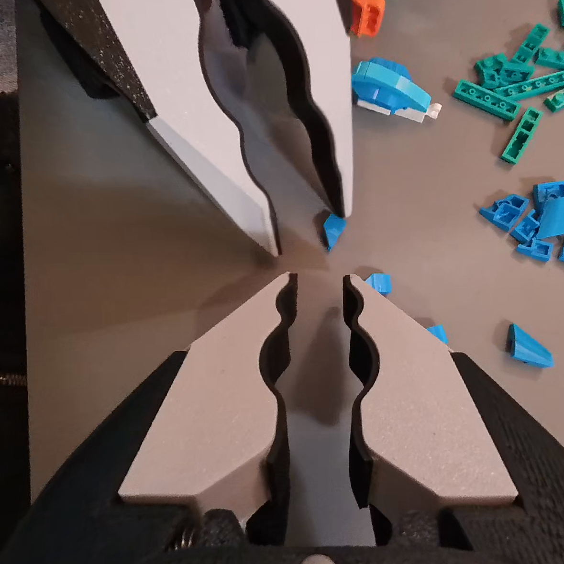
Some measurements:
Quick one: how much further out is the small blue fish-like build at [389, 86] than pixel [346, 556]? 12.9 centimetres.
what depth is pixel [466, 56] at 20.1 centimetres.
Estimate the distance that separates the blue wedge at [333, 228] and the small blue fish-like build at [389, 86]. 7.1 centimetres.
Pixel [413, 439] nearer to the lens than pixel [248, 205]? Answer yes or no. Yes.
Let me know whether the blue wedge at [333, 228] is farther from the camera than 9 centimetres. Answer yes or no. Yes.
